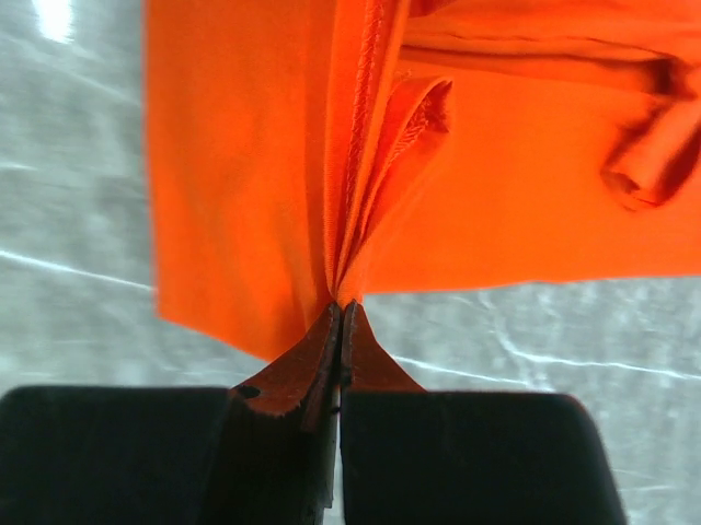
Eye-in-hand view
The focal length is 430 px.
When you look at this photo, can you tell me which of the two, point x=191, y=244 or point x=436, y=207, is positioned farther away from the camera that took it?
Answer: point x=436, y=207
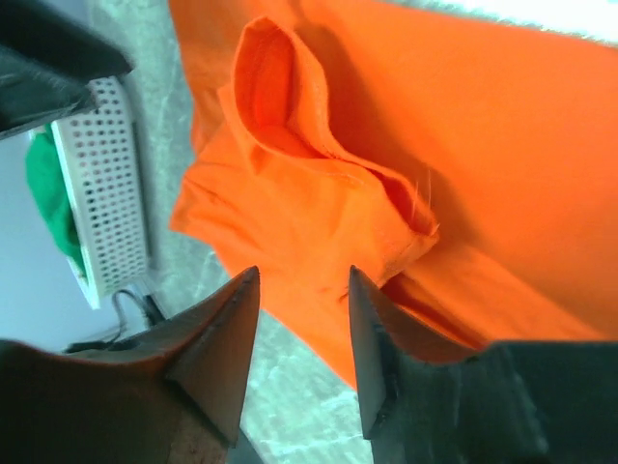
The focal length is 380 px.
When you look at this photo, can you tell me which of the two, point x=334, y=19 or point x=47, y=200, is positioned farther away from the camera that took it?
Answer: point x=47, y=200
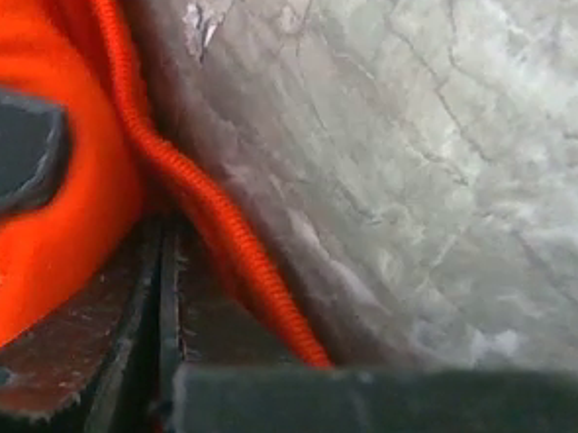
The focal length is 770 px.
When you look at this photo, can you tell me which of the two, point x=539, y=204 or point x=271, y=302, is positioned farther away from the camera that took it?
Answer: point x=271, y=302
